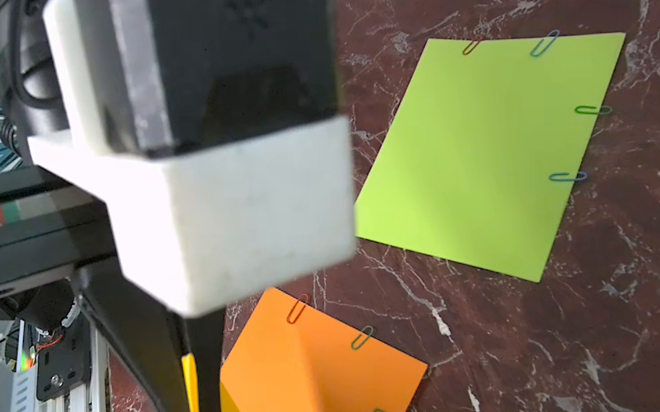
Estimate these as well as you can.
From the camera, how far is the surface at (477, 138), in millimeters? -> 429
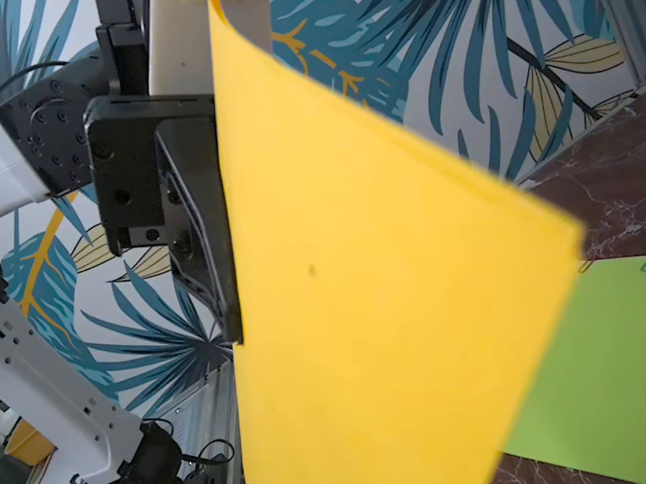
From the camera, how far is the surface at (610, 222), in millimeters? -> 546
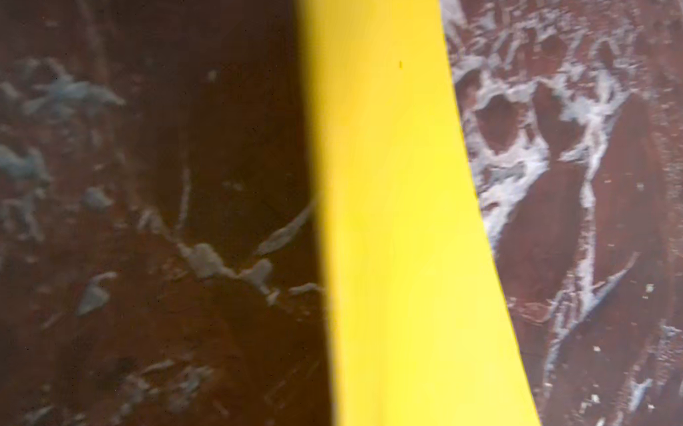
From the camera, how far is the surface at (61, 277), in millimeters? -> 99
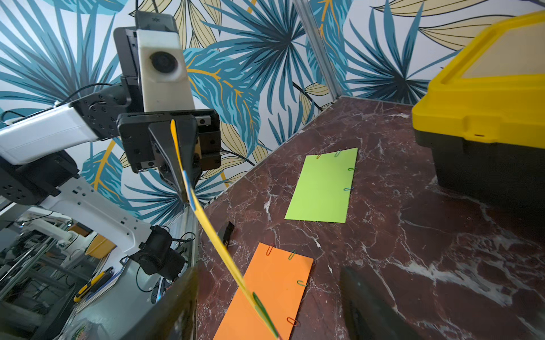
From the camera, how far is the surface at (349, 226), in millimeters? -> 370
